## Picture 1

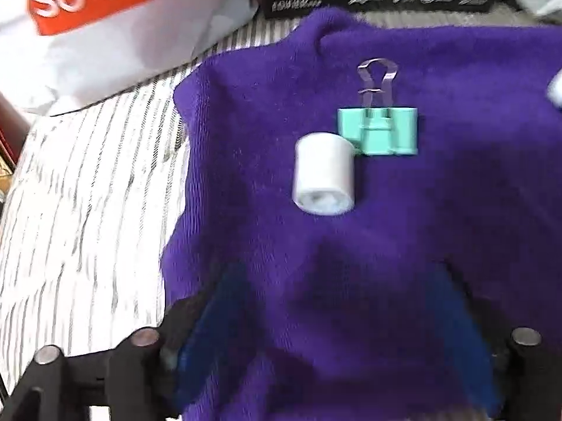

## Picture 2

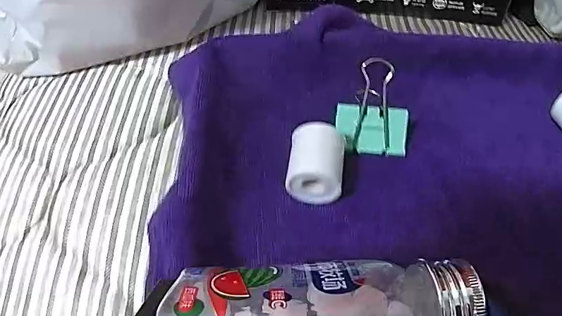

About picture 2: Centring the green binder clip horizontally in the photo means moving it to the left.
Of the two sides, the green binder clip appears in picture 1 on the right.
